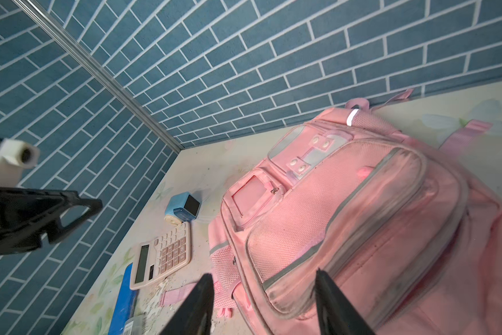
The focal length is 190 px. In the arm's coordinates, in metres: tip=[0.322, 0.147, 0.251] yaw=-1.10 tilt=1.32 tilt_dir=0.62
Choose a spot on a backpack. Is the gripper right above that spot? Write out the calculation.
Backpack: at (353, 229)
Spot straight below the gripper: below the image
Gap right in the image ≈ 0.046 m
Gap up in the image ≈ 0.069 m
Image right, in the arm's axes = (cos(yaw), sin(yaw)) = (cos(-1.10), sin(-1.10)) = (0.454, -0.891)
Image up, in the arm's axes = (-sin(yaw), cos(yaw)) = (0.891, 0.454)
Move = gap right * image right + gap up * image up = 0.046 * (0.454, -0.891) + 0.069 * (0.891, 0.454) = (0.082, -0.010) m
Goal = tip + move = (0.322, 0.147) + (0.082, -0.010) = (0.404, 0.137) m
Distance to move = sqrt(0.082^2 + (-0.010)^2) = 0.083 m
Lined up (within 0.02 m)? 0.083 >= 0.02, so no
